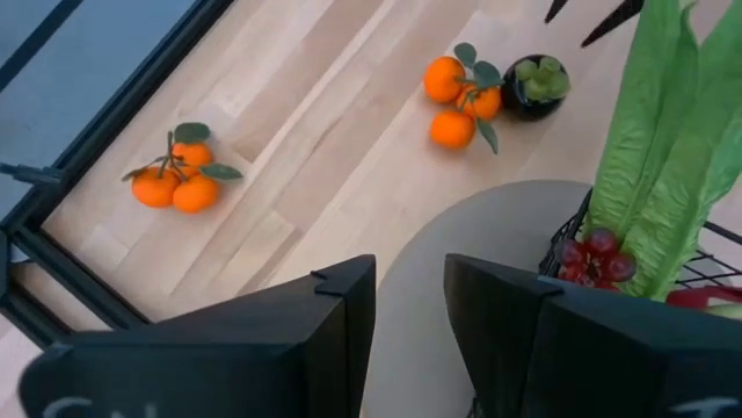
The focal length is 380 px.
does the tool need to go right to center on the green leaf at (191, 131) No.
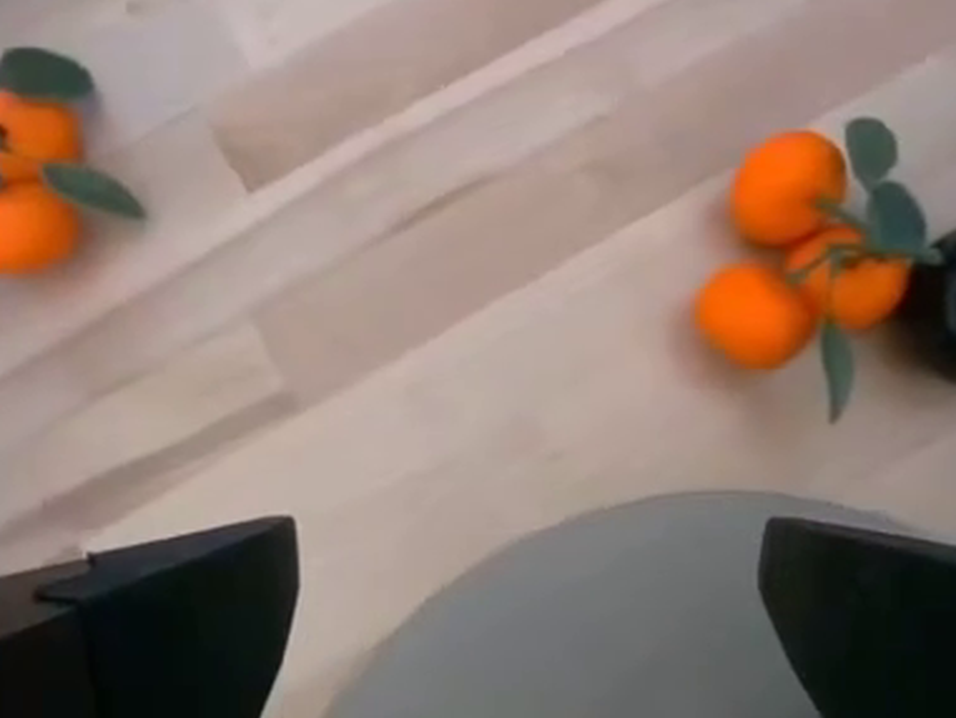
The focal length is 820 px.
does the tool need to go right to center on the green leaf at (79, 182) No.
